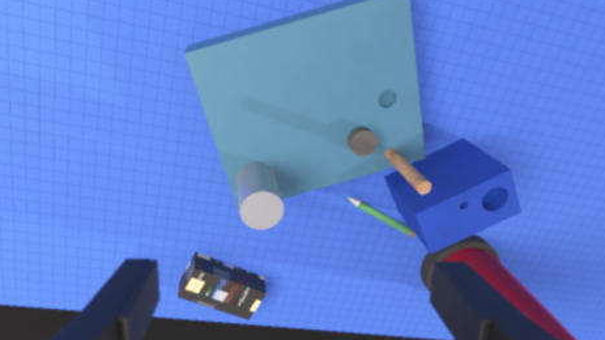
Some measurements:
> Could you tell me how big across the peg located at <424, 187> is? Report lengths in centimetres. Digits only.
1.1
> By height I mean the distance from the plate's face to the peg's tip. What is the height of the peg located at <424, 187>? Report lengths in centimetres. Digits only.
6.8
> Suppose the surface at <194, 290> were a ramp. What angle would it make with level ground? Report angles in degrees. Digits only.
0
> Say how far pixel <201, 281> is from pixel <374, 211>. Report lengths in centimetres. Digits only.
19.9
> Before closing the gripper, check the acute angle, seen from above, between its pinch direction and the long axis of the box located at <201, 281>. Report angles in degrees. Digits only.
28
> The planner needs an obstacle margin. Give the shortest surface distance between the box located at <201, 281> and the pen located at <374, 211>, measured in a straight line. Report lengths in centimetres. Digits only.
13.4
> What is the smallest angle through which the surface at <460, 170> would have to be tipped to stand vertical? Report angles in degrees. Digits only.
0
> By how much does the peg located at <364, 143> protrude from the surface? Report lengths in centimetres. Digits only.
1.1
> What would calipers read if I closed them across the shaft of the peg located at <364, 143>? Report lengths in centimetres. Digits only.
2.4
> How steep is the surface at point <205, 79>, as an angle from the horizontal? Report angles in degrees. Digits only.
0
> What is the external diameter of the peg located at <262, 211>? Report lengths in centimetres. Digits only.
3.4
